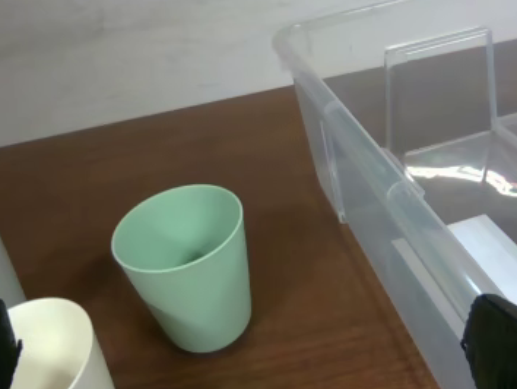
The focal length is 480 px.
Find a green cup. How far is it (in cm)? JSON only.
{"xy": [177, 243], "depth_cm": 31.9}
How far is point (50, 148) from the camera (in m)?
0.615
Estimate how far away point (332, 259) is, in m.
0.345
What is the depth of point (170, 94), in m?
0.631
